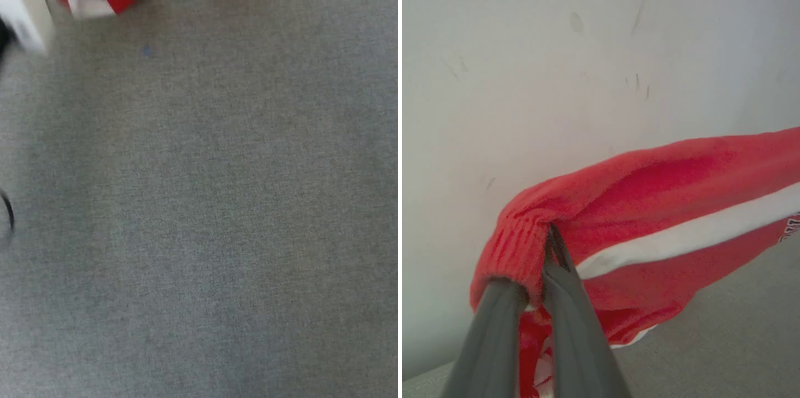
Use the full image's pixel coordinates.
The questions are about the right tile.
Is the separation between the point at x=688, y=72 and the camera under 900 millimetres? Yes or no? Yes
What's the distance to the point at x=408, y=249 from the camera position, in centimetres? 25.9 centimetres
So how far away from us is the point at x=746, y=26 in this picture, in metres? 0.376 metres
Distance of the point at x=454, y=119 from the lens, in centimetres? 22.4 centimetres
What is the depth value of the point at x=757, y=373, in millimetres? 259 millimetres
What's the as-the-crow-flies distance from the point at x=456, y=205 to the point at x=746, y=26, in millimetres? 413 millimetres
